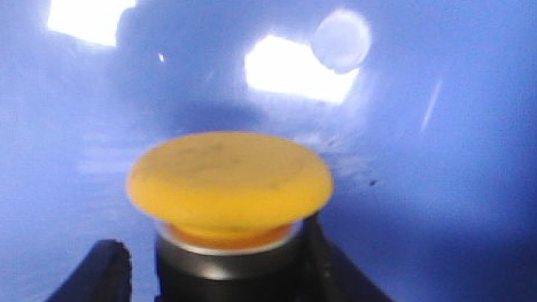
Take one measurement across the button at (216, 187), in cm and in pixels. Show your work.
True size ~ 4.0 cm
Edges: (127, 187), (333, 187)
Size in pixels = 333 - 127 = 206 px
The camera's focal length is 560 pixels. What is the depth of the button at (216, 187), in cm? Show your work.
Distance = focal length * true size / size in pixels = 560 * 4.0 / 206 = 10.9 cm
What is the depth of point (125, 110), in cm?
14.9
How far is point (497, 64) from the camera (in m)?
0.14
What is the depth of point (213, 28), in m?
0.14
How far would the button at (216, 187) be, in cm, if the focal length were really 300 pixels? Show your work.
Distance = focal length * true size / size in pixels = 300 * 4.0 / 206 = 5.8 cm
